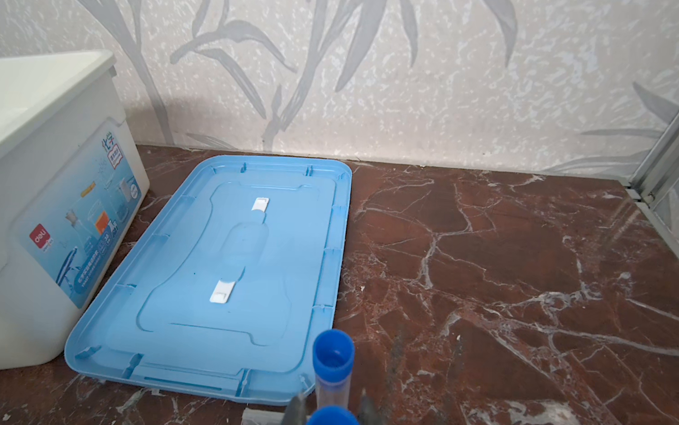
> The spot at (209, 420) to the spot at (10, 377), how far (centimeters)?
20.0 cm
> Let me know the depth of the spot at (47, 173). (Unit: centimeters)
26.4 cm
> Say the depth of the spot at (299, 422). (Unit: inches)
3.0 in
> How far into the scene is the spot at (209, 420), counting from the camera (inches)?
9.2 in
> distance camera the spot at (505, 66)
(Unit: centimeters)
44.5 cm
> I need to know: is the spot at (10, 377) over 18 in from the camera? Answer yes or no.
No
